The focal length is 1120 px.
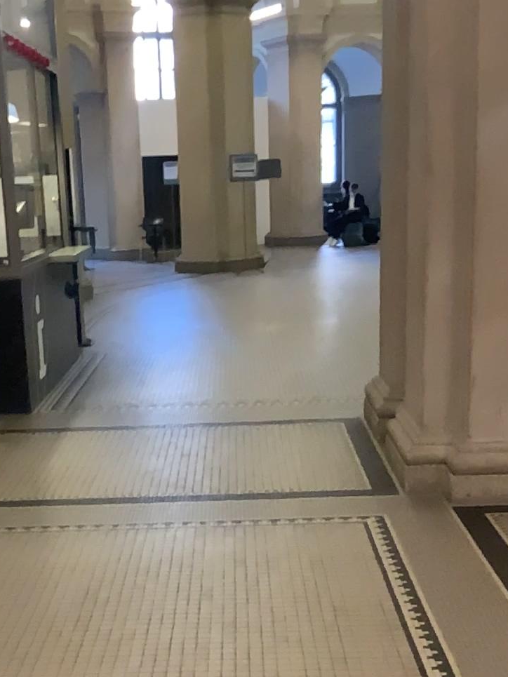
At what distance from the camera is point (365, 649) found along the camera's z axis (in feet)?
11.6

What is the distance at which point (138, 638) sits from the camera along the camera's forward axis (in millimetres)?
3638

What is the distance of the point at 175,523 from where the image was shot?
4857 millimetres

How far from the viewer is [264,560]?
4398 millimetres

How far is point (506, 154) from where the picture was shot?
508 cm
